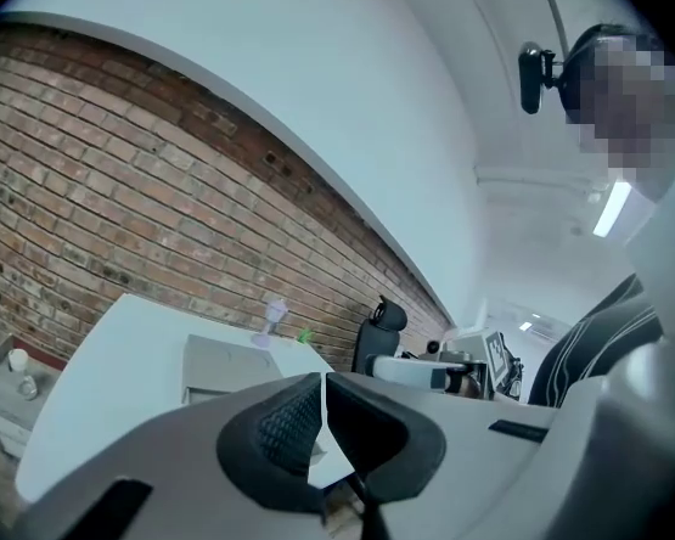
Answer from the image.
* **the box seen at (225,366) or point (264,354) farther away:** point (264,354)
